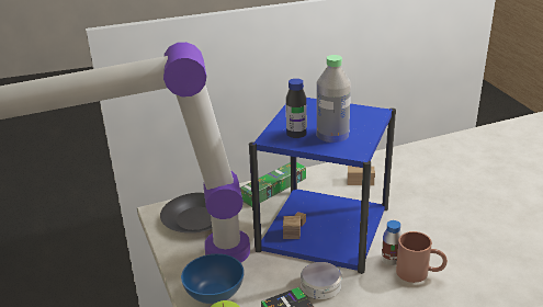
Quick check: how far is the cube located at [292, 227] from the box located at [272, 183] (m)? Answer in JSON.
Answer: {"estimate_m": 0.20}
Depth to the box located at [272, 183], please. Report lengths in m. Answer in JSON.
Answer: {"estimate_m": 1.58}
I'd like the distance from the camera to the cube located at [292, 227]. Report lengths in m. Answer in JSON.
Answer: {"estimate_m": 1.40}
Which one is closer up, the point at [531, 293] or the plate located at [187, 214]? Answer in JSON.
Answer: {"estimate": "point at [531, 293]"}
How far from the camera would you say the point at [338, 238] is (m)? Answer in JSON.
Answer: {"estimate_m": 1.42}
